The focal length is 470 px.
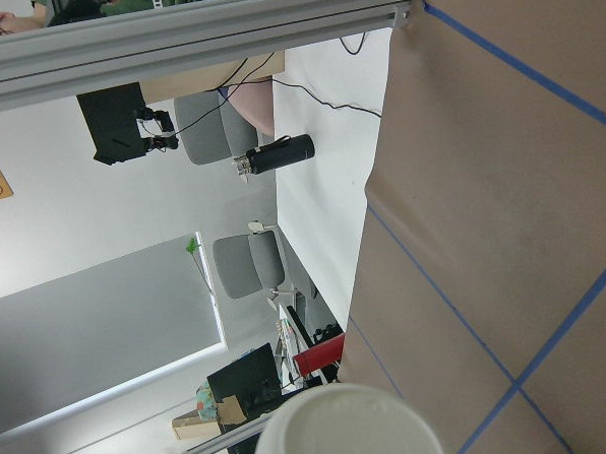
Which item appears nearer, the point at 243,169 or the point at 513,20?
the point at 513,20

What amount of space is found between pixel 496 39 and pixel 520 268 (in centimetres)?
27.5

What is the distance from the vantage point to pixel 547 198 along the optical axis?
0.508 m

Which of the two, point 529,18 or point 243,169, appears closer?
point 529,18

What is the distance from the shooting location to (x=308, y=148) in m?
1.320

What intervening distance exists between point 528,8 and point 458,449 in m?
0.783

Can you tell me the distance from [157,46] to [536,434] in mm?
703

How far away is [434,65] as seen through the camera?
23.61 inches

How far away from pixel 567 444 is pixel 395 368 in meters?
0.462

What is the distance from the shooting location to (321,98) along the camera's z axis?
1.172m

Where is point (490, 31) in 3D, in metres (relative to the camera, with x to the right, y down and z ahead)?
(0.202, -0.211, 0.502)

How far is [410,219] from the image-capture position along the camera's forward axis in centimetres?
78.2

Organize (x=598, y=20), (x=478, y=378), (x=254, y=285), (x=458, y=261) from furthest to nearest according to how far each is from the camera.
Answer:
(x=254, y=285)
(x=478, y=378)
(x=458, y=261)
(x=598, y=20)

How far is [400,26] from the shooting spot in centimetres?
61.2

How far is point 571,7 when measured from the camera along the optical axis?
0.412 meters

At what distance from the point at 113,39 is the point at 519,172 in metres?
0.456

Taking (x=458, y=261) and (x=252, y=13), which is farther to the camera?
(x=458, y=261)

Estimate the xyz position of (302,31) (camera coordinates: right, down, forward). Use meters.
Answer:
(-0.001, -0.229, 0.548)

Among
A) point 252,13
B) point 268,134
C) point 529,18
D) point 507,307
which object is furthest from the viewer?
point 268,134

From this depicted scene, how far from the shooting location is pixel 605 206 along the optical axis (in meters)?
0.448

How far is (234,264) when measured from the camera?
3188 millimetres

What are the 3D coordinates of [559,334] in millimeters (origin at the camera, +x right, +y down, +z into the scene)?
(306, 128, 559)

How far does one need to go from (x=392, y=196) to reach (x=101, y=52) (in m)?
0.505
